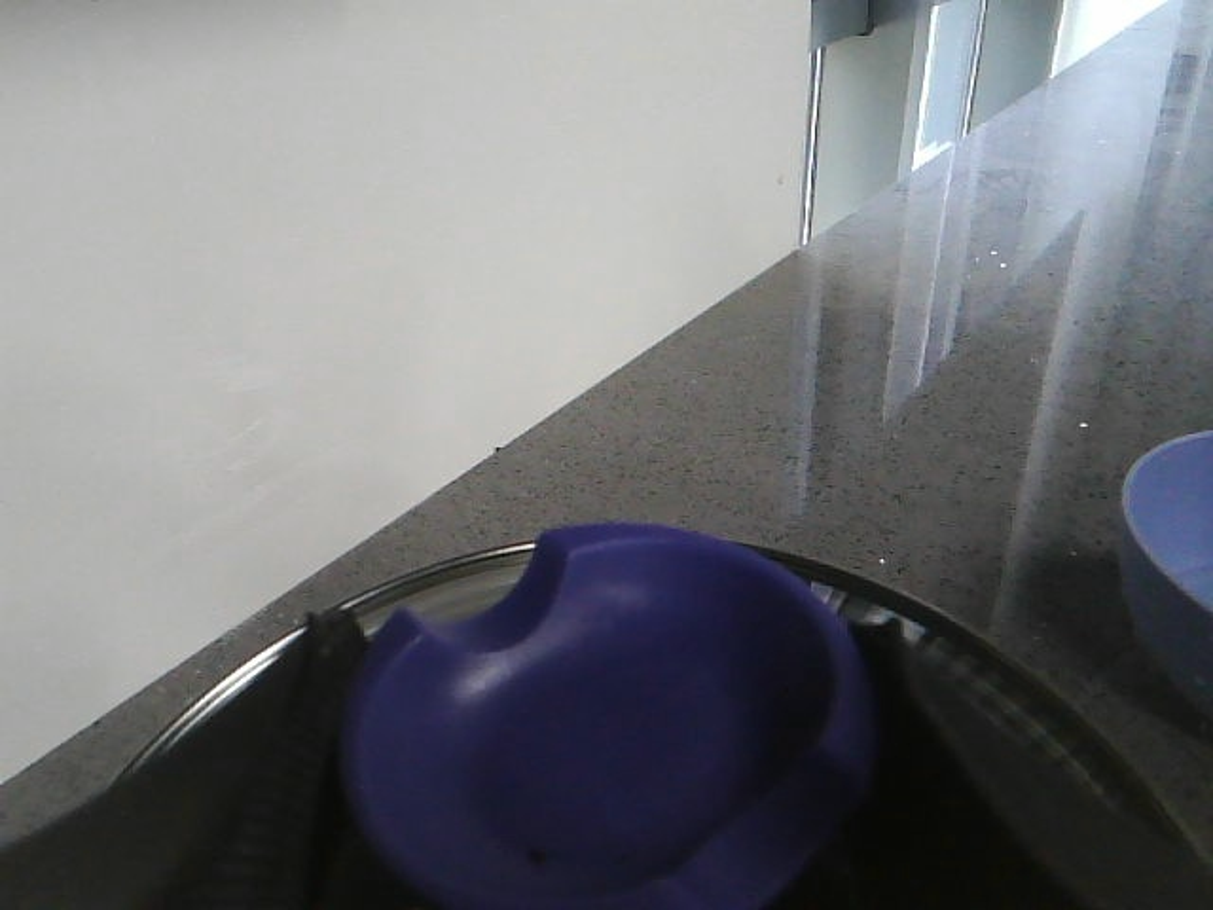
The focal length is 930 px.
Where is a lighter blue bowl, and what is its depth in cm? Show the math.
Location: (1168, 484)
Edges: (1166, 442), (1166, 670)
Apparent size = 670 - 442 = 228 px
Physical size ≈ 8.7 cm
Depth = focal length * physical size / apparent size = 930 * 8.7 / 228 = 35.5 cm
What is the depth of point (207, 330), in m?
0.35
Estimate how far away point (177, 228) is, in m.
0.33
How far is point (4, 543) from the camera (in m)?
0.31
